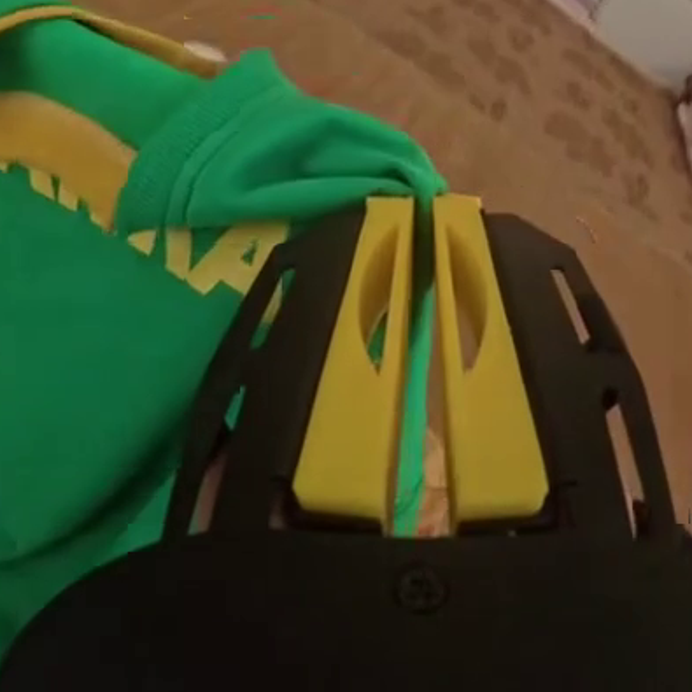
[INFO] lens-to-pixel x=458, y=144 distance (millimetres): 806
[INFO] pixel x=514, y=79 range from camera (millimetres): 1002
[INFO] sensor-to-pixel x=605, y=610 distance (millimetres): 48
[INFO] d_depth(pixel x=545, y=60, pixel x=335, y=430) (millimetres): 1058
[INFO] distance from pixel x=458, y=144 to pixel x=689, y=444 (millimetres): 681
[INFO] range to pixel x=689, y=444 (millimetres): 729
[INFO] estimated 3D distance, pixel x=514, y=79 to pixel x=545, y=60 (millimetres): 257
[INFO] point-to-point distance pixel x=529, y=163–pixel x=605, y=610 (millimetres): 971
